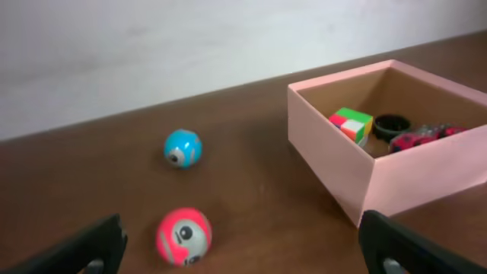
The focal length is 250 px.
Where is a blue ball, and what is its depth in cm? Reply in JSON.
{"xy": [183, 147], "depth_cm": 37.3}
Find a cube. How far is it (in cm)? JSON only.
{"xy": [352, 121], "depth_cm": 36.4}
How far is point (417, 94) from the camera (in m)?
0.371
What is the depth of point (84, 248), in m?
0.072
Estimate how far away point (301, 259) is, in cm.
25.9
